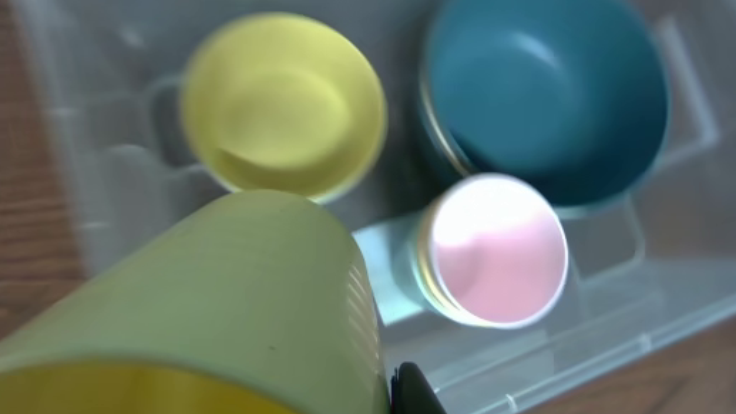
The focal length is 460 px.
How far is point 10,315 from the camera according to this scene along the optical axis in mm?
293

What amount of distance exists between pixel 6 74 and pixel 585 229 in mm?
447

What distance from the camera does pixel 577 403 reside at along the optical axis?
13.98 inches

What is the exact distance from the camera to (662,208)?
1.331ft

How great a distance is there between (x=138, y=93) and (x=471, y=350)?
0.309 meters

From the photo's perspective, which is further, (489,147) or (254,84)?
(489,147)

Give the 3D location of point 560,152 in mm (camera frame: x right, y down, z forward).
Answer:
(143, -40, 343)

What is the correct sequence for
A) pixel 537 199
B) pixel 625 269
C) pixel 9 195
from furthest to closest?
pixel 625 269 → pixel 9 195 → pixel 537 199

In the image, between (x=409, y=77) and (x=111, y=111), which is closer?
(x=111, y=111)

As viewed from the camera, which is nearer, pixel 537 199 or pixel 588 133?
pixel 537 199

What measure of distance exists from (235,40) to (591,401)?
37.2 cm

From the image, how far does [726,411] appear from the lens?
38.0 cm

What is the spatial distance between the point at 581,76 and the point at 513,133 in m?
0.064

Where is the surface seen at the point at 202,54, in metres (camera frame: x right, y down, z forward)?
(-0.099, -0.091, 0.281)

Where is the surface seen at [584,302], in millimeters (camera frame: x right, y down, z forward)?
(177, 78, 371)

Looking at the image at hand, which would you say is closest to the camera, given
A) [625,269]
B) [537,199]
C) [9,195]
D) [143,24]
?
[537,199]

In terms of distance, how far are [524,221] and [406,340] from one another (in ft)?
0.457

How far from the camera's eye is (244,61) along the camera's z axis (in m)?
0.303

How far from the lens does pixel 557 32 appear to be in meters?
0.338

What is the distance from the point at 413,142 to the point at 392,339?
0.152m

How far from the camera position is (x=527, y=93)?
14.04 inches

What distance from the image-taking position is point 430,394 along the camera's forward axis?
0.080 metres

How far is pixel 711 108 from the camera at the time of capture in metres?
0.300
